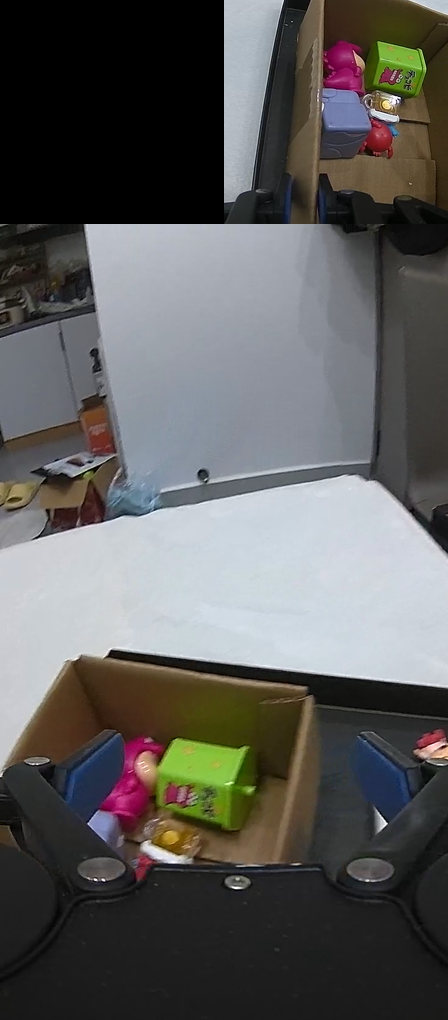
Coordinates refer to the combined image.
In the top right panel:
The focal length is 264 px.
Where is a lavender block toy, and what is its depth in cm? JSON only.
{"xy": [343, 124], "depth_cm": 19.9}
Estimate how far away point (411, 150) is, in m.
0.255
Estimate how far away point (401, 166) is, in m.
0.238
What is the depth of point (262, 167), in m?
0.224
